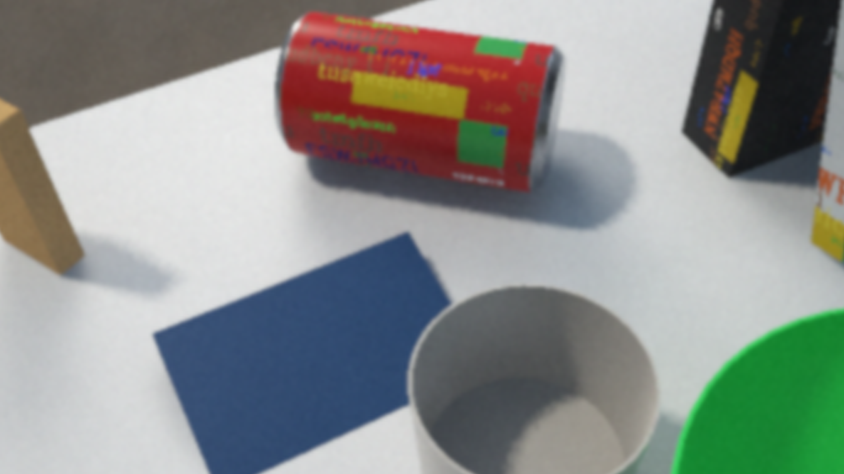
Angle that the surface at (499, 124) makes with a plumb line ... 32°
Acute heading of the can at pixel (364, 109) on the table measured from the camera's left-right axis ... 15°
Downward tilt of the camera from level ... 47°
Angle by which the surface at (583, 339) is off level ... 87°
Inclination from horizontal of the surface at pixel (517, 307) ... 88°
